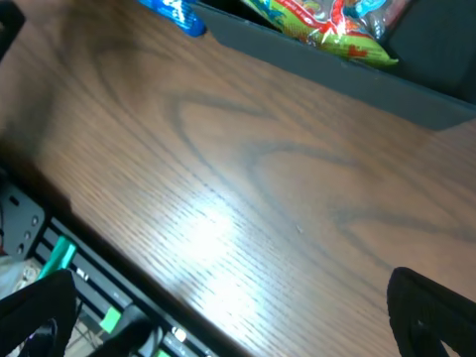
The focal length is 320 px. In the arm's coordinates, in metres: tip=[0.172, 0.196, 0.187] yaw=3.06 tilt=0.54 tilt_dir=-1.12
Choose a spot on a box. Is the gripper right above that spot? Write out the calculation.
Box: pixel (453, 40)
Spot straight below the gripper: (293, 222)
Offset right in the picture ≈ 0.124 m
Offset up in the picture ≈ 0.148 m
Picture right, in the arm's axes = (cos(yaw), sin(yaw)) = (cos(3.06), sin(3.06)) = (-0.997, 0.082)
Picture up, in the arm's axes = (-sin(yaw), cos(yaw)) = (-0.082, -0.997)
Move = offset right × picture right + offset up × picture up = 0.124 × (-0.997, 0.082) + 0.148 × (-0.082, -0.997) = (-0.136, -0.137) m
Target = tip + move = (0.172, 0.196) + (-0.136, -0.137) = (0.036, 0.059) m
Length of the move = √((-0.136)² + (-0.137)²) = 0.193 m
Lined up (within 0.02 m)? 0.193 ≥ 0.02, so no
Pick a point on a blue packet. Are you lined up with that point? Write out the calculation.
Blue packet: pixel (184, 20)
Spot straight below the gripper: (293, 222)
Offset right in the picture ≈ -0.094 m
Offset up in the picture ≈ 0.183 m
Picture right, in the arm's axes = (cos(yaw), sin(yaw)) = (cos(3.06), sin(3.06)) = (-0.997, 0.082)
Picture up, in the arm's axes = (-sin(yaw), cos(yaw)) = (-0.082, -0.997)
Move = offset right × picture right + offset up × picture up = -0.094 × (-0.997, 0.082) + 0.183 × (-0.082, -0.997) = (0.079, -0.190) m
Target = tip + move = (0.172, 0.196) + (0.079, -0.190) = (0.251, 0.006) m
Length of the move = √(0.079² + (-0.190)²) = 0.206 m
Lined up (within 0.02 m)? 0.206 ≥ 0.02, so no
